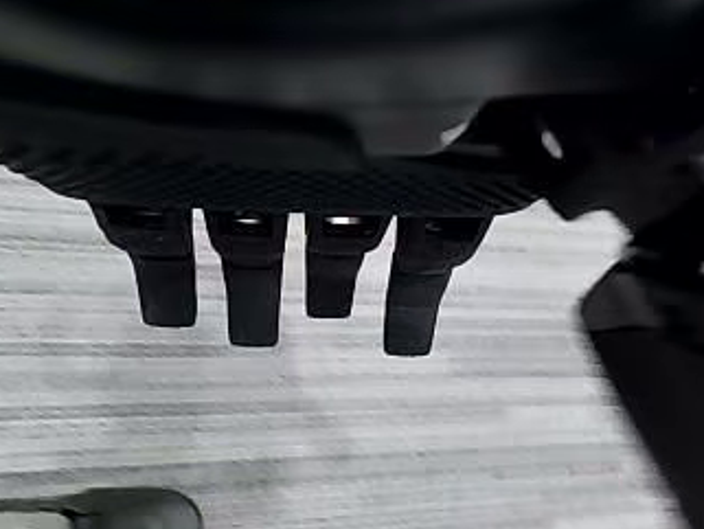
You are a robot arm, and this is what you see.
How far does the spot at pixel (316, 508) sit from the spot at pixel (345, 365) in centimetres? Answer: 14 cm
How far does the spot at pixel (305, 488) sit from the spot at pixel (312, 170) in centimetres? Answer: 57 cm
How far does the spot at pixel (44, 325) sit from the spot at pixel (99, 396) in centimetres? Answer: 7 cm
